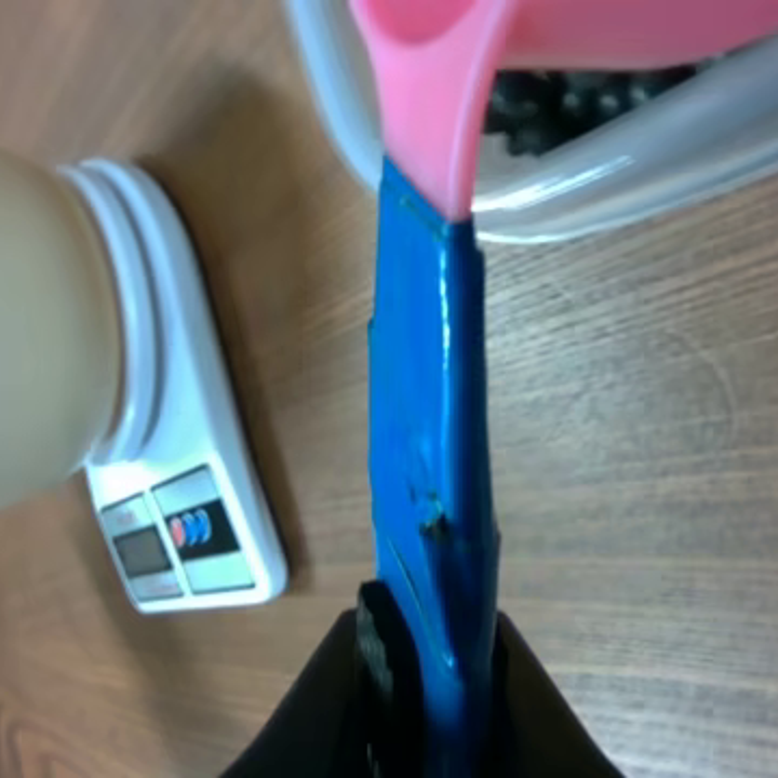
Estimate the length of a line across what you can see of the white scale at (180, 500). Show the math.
True size ≈ 20.2 cm
Edges: (82, 165), (210, 605)
Size in the image = √((210 - 82)² + (605 - 165)²) = 458 px
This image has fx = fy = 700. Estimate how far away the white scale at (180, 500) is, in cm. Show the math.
Depth = focal length × true size / size in the image = 700 × 20.2 / 458 = 30.9 cm
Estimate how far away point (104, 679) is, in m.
0.492
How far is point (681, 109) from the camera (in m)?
0.082
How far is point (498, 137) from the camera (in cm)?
12.3
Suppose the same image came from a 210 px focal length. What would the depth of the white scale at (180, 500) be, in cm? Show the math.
Depth = focal length × true size / size in the image = 210 × 20.2 / 458 = 9.3 cm
